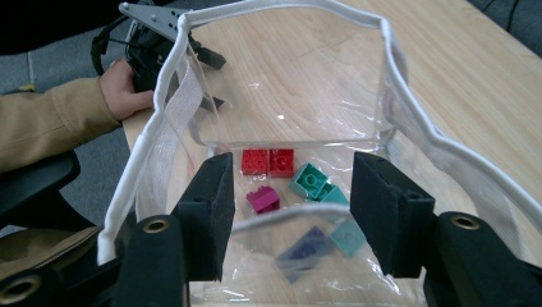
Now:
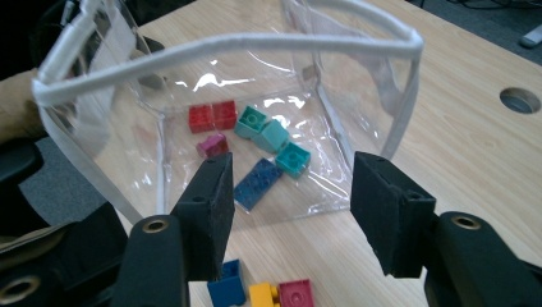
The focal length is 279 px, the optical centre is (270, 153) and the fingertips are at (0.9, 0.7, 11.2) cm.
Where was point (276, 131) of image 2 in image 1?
[336, 202]
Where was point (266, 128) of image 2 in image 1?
[325, 195]
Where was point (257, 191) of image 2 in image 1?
[303, 261]
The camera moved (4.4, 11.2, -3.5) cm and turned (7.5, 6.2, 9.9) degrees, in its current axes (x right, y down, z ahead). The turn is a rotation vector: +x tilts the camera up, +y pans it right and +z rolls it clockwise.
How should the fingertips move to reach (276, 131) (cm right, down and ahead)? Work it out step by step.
Same point in image 1: (336, 202)
Lens distortion: small
Corrected for the turn = (336, 202) rotated by (-7.5, -6.2, -9.9) degrees = (317, 229)
Disparity in y = 229 - 131 = 98 px
Pixels from centre = 229 - 153 = 76 px
Depth = (focal length * move down - pixels from centre * move ahead) / disparity = (279 * 11.2 - 76 * (-3.5)) / 98 = (3124.8 - (-266)) / 98 = 3390.8 / 98 = 34.6 cm
Right of the camera = (x - centre x) * depth / focal length = (276 - 270) * 34.6 / 279 = 0.7 cm
Down from the camera = (y - centre y) * depth / focal length = (131 - 153) * 34.6 / 279 = -2.7 cm
Offset = (right, down, depth) - fingertips = (0.7, -2.7, 34.6) - (0.9, 0.7, 11.2) = (-0.2, -3.4, 23.4) cm
Between the fingers? no
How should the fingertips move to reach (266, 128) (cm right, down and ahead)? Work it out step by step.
Same point in image 1: (325, 195)
Lens distortion: small
Corrected for the turn = (325, 195) rotated by (-7.5, -6.2, -9.9) degrees = (305, 224)
Disparity in y = 224 - 128 = 96 px
Pixels from centre = 224 - 153 = 71 px
Depth = (focal length * move down - pixels from centre * move ahead) / disparity = (279 * 11.2 - 71 * (-3.5)) / 96 = (3124.8 - (-248.5)) / 96 = 3373.3 / 96 = 35.1 cm
Right of the camera = (x - centre x) * depth / focal length = (266 - 270) * 35.1 / 279 = -0.5 cm
Down from the camera = (y - centre y) * depth / focal length = (128 - 153) * 35.1 / 279 = -3.1 cm
Offset = (right, down, depth) - fingertips = (-0.5, -3.1, 35.1) - (0.9, 0.7, 11.2) = (-1.4, -3.8, 23.9) cm
Between the fingers? no
